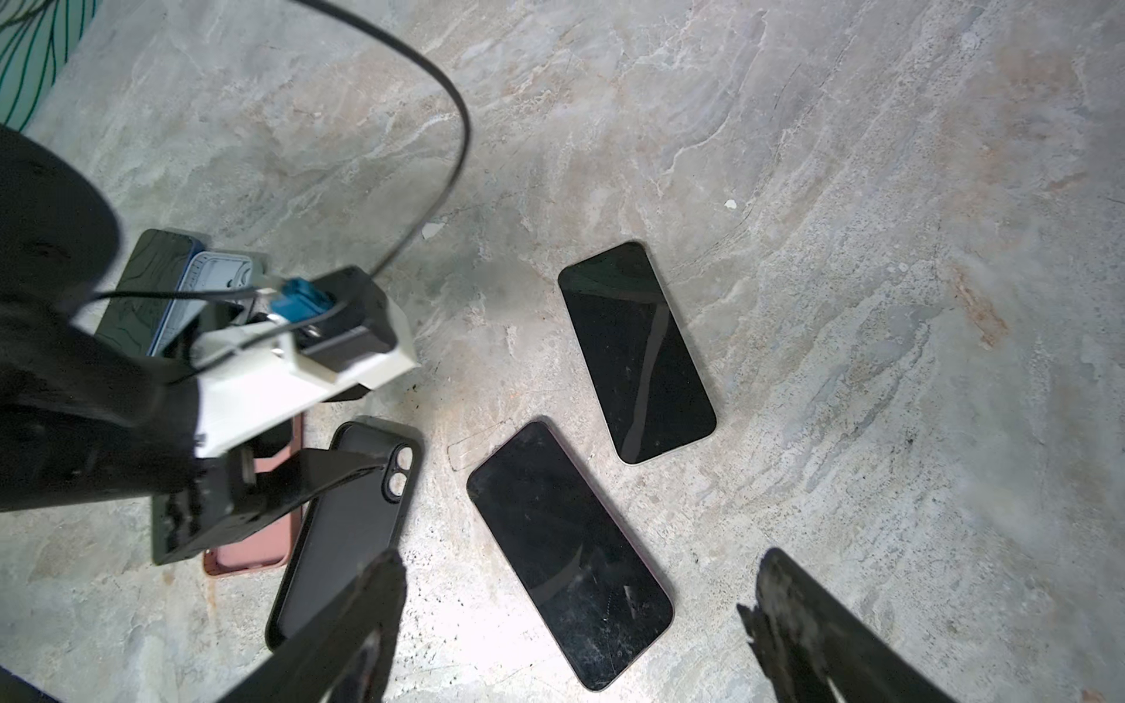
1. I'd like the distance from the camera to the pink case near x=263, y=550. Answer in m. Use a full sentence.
In this image, the depth of the pink case near x=263, y=550 is roughly 0.293 m.
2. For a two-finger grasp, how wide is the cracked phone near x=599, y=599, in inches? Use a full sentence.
The real-world width of the cracked phone near x=599, y=599 is close to 2.8 in.
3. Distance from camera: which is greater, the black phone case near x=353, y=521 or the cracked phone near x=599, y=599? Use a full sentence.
Seen from the camera, of the black phone case near x=353, y=521 and the cracked phone near x=599, y=599 the further one is the black phone case.
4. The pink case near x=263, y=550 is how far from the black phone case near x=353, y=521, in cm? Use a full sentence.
The actual distance between the black phone case near x=353, y=521 and the pink case near x=263, y=550 is close to 7.3 cm.
